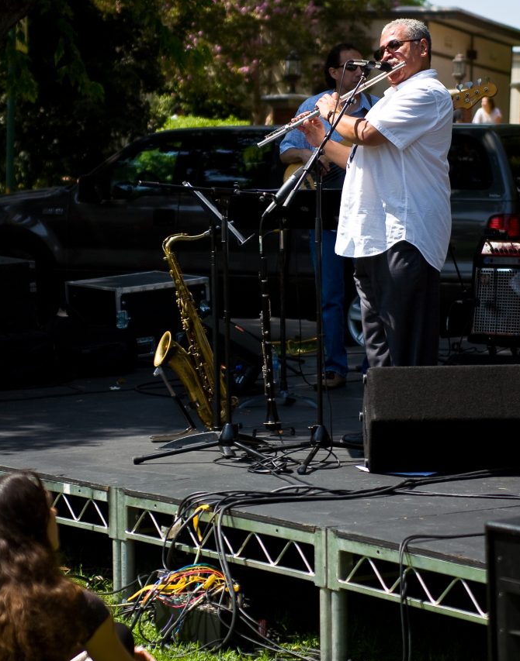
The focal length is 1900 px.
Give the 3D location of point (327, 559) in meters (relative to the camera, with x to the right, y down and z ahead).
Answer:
(0.21, 0.72, 6.02)

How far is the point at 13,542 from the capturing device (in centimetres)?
401

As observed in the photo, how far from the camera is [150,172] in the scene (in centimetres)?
1581

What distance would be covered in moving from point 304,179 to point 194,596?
83.9 inches

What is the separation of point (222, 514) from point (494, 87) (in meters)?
3.93

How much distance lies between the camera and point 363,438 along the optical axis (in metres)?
7.91

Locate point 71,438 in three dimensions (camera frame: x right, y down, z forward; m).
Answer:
(-0.88, 0.51, 8.95)

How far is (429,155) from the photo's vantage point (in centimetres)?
790

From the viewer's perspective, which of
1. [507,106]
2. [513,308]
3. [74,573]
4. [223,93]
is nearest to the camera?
[74,573]

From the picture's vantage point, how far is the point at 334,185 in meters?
10.7

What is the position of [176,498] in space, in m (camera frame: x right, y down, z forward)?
(-0.30, 0.60, 6.82)

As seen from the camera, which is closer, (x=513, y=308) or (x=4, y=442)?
(x=4, y=442)

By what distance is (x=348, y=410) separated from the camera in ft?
32.5

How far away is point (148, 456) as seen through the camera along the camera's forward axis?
7.91 m

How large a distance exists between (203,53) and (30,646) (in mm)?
13088

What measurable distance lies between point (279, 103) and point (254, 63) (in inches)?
93.1

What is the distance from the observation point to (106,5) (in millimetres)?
21165

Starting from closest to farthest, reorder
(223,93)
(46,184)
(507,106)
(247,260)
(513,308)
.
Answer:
(513,308), (247,260), (46,184), (223,93), (507,106)

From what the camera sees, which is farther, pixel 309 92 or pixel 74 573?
pixel 309 92

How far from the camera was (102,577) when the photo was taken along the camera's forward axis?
773cm

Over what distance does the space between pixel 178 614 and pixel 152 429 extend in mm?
2759

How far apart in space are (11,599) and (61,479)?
360 centimetres

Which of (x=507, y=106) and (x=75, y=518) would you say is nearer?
(x=75, y=518)
